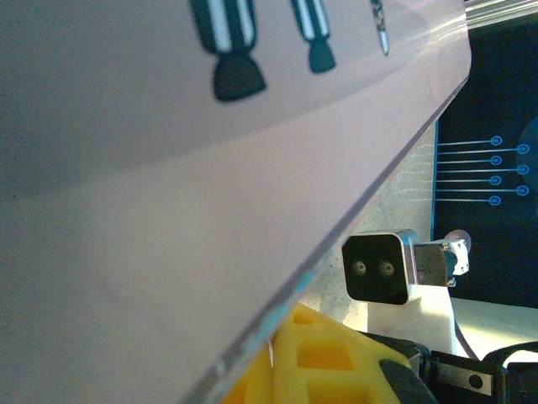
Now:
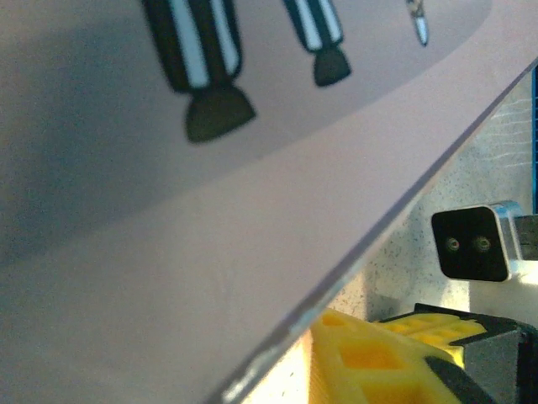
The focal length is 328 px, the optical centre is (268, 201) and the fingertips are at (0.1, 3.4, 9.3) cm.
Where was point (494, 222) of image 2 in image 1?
[399, 248]
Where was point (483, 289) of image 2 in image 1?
[383, 311]
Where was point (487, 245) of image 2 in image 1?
[391, 270]
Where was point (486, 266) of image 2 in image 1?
[389, 289]
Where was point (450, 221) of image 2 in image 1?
[360, 246]
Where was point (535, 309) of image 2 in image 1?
[426, 331]
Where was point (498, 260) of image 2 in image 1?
[399, 284]
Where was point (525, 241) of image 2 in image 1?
[421, 267]
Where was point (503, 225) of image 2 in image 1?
[406, 252]
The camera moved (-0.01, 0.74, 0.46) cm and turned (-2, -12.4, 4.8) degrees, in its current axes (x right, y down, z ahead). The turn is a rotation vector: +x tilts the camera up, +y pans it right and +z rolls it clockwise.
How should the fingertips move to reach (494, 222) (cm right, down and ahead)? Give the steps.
In image 1: (399, 248)
Lens distortion: small
With the camera's turn undone = (399, 248) rotated by (2, 12.4, -4.8) degrees = (493, 226)
Shift in y = 226 − 222 = 4 px, too small to triangulate
Depth by eye ≈ 16.9 cm
Right of the camera ≈ 11.8 cm
Down from the camera ≈ 1.1 cm
From the fingertips = (right, down, depth) − fingertips = (11.8, 1.1, 16.9) − (0.1, 3.4, 9.3) = (11.7, -2.3, 7.6) cm
If I closed now, would that point be between the fingertips? no
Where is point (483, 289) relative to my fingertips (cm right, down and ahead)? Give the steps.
In image 1: (383, 311)
Lens distortion: small
With the camera's turn undone = (383, 311) rotated by (2, 12.4, -4.8) degrees = (478, 296)
Shift in y = 296 − 289 = 7 px, too small to triangulate
Depth by eye ≈ 18.5 cm
Right of the camera ≈ 12.3 cm
Down from the camera ≈ 5.0 cm
From the fingertips = (right, down, depth) − fingertips = (12.3, 5.0, 18.5) − (0.1, 3.4, 9.3) = (12.2, 1.6, 9.2) cm
If I closed now, would that point be between the fingertips? no
